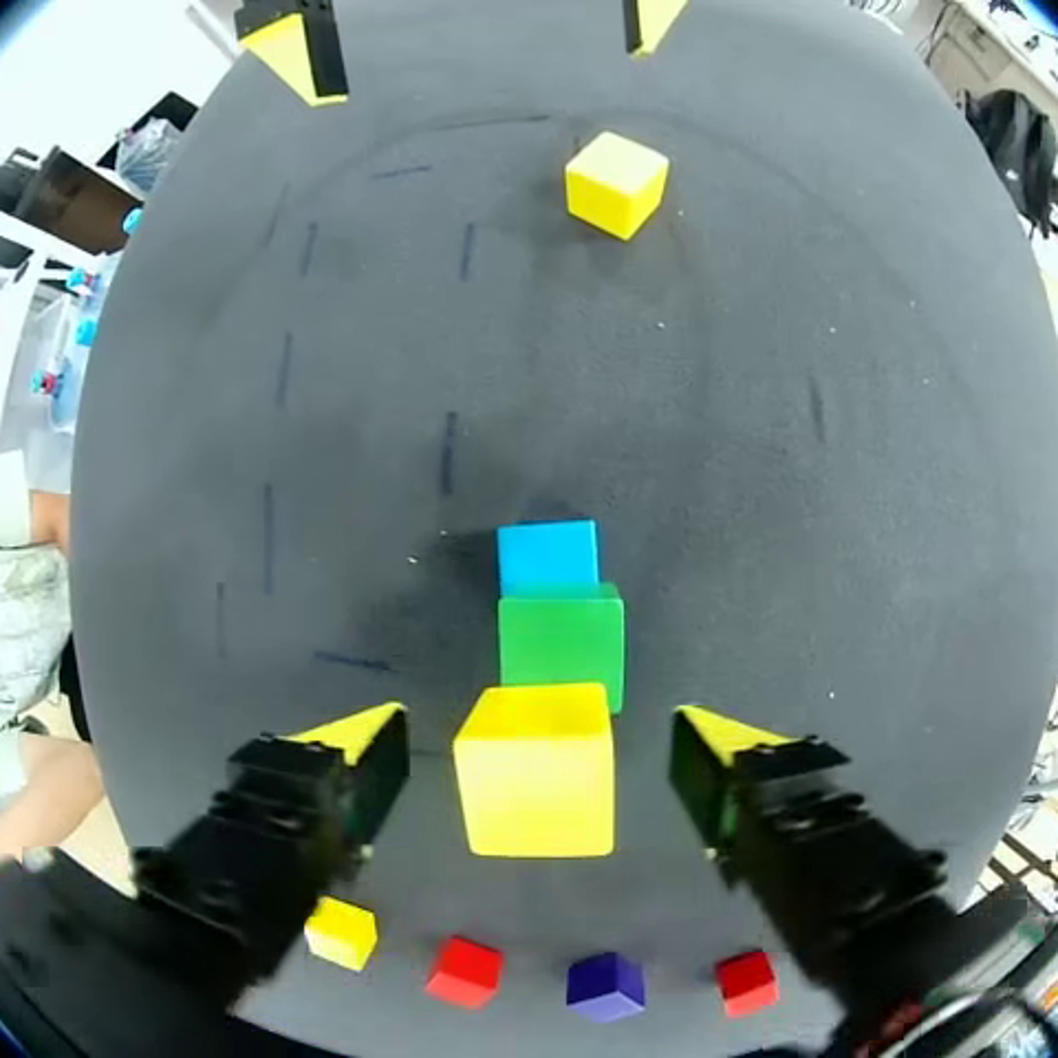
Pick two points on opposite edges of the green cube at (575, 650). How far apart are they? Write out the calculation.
Physical size ≈ 3.0 cm
Opposite edges: (502, 654), (625, 648)
Size in the image = sqrt((625 - 502)^2 + (654 - 648)^2) = 123 px
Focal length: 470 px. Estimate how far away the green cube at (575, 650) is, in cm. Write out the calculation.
Distance = focal length * physical size / size in the image = 470 * 3.0 / 123 = 11.5 cm
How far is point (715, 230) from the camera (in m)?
0.16
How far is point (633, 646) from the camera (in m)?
0.17
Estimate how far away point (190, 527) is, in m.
0.19
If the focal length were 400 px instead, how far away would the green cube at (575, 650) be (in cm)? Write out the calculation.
Distance = focal length * physical size / size in the image = 400 * 3.0 / 123 = 9.8 cm
